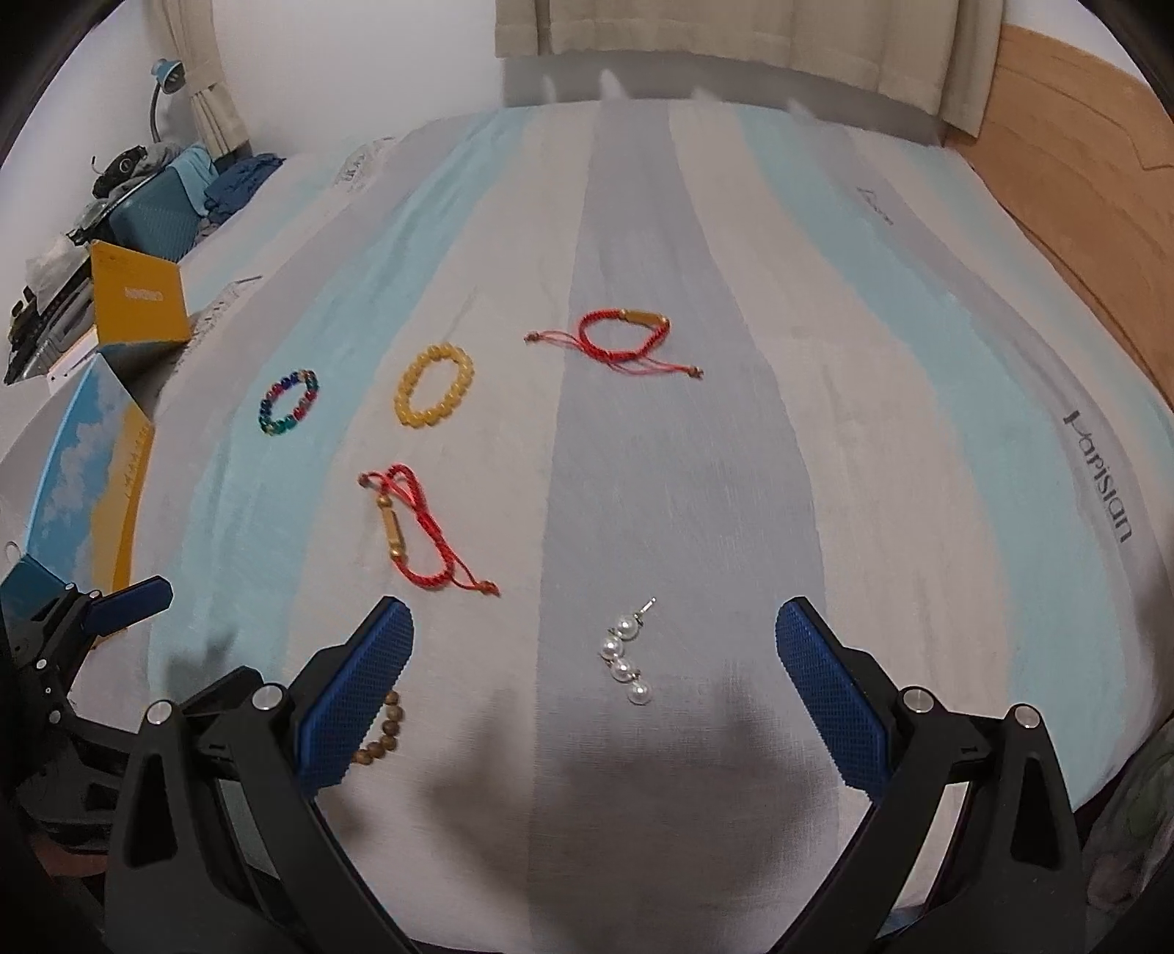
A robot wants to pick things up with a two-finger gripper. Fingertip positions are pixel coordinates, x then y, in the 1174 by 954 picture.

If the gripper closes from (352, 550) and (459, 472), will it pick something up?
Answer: Yes

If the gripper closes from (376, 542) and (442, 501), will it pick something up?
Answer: Yes

